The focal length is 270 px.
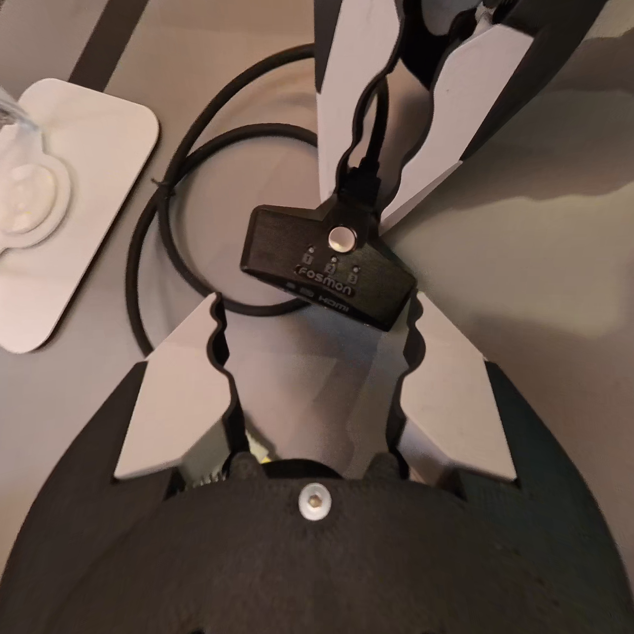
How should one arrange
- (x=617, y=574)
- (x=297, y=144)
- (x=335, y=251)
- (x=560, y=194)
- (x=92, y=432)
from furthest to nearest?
(x=297, y=144)
(x=560, y=194)
(x=335, y=251)
(x=92, y=432)
(x=617, y=574)

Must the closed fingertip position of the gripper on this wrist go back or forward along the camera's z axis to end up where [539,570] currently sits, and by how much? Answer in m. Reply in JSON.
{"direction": "back", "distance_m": 0.108}

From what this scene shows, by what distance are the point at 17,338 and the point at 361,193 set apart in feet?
0.929

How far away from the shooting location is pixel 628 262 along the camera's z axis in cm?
15.1

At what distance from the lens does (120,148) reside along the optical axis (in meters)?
0.222

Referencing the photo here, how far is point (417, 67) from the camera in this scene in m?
0.145

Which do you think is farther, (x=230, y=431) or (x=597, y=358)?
(x=597, y=358)

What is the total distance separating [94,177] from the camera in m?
0.222

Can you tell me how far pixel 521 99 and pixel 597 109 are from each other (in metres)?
0.123

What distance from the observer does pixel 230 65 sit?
221 millimetres

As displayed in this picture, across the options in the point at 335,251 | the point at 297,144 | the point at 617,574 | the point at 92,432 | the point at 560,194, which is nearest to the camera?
the point at 617,574

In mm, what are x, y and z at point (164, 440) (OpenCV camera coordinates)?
(-36, 29, 63)

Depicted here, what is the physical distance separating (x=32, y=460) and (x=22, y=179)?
0.751ft

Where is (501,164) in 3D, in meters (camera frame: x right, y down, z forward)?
(0.119, -0.098, 0.172)

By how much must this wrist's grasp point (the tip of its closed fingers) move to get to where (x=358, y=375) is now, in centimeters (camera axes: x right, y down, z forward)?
(2.6, 5.2, 1.6)

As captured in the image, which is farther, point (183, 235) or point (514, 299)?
point (183, 235)

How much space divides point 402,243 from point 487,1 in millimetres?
103

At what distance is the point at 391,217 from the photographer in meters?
0.153

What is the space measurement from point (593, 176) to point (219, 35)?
303mm

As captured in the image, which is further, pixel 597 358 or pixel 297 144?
pixel 297 144

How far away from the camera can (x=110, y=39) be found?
0.250 m

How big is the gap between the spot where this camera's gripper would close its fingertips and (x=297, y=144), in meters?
0.124

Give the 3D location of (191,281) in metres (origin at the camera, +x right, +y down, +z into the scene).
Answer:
(-0.089, -0.025, 0.188)

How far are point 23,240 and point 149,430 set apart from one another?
269mm

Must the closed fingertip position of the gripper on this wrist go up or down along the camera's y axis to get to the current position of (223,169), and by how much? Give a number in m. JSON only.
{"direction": "up", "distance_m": 0.099}

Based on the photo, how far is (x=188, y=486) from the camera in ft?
0.207

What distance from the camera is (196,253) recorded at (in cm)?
20.0
